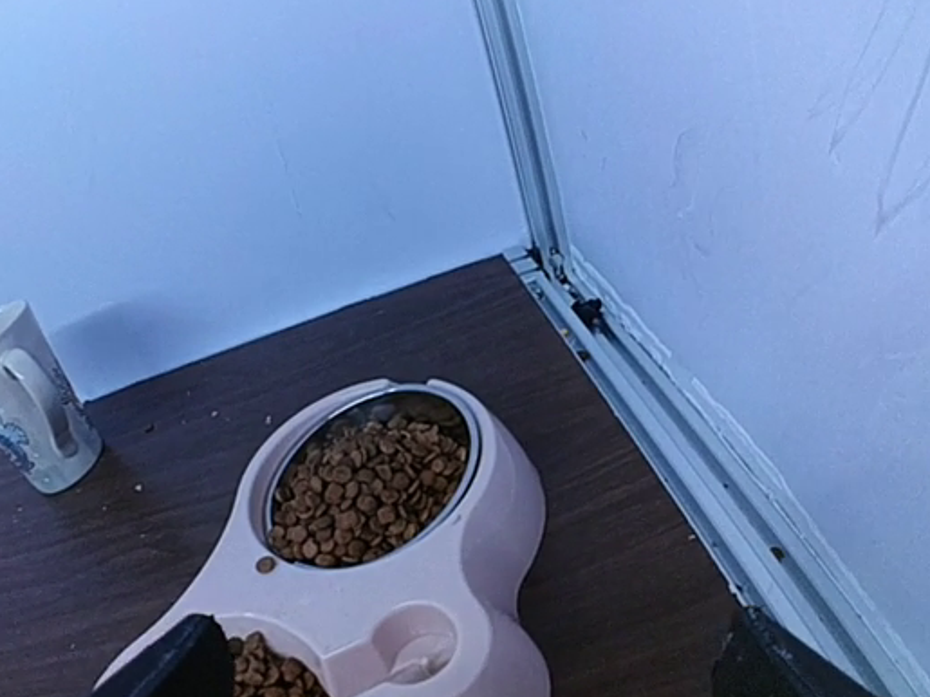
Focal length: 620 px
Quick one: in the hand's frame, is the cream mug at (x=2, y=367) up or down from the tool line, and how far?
0.079 meters down
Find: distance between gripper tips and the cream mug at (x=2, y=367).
roughly 0.415 meters
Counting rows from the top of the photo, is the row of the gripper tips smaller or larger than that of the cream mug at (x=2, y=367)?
larger
